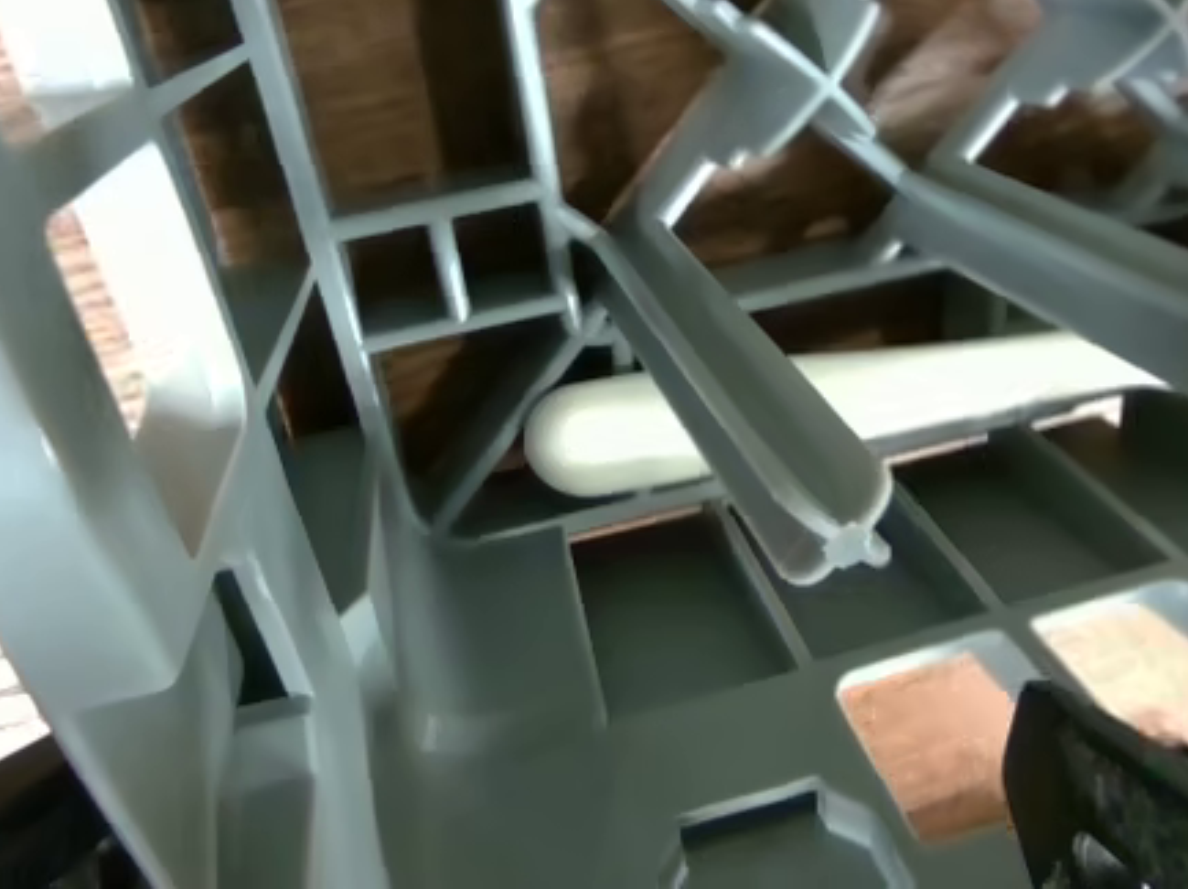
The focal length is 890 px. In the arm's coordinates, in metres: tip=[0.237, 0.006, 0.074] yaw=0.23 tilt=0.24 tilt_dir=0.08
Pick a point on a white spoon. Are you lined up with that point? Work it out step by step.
White spoon: at (939, 396)
Going straight down, the gripper lands at: (505, 392)
Error right in the image ~ 0.075 m
Error up in the image ~ 0.001 m
Image right, in the arm's axes = (cos(yaw), sin(yaw)) = (cos(0.23), sin(0.23)) = (0.974, 0.228)
Image up, in the arm's axes = (-sin(yaw), cos(yaw)) = (-0.228, 0.974)
Move = error right * image right + error up * image up = 0.075 * (0.974, 0.228) + 0.001 * (-0.228, 0.974) = (0.073, 0.018) m
New position = tip + move = (0.237, 0.006) + (0.073, 0.018) = (0.310, 0.024) m
Distance to move = sqrt(0.073**2 + 0.018**2) = 0.075 m
Lined up (within 0.02 m)? 0.075 >= 0.02, so no
